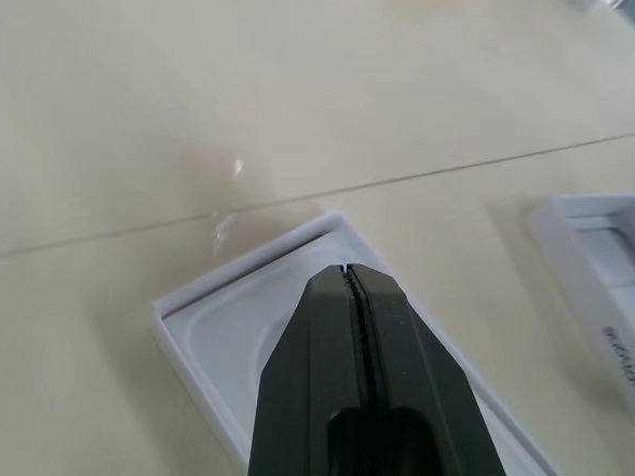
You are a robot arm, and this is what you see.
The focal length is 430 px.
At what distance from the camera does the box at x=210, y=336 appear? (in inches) ~6.0 inches
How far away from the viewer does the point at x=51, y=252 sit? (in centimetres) ~14.8 centimetres
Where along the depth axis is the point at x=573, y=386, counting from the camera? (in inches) ~8.0 inches
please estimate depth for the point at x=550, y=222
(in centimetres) ~24.4 centimetres
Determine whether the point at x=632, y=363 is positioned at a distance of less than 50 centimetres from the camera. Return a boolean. true
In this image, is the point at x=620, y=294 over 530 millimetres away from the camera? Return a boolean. false
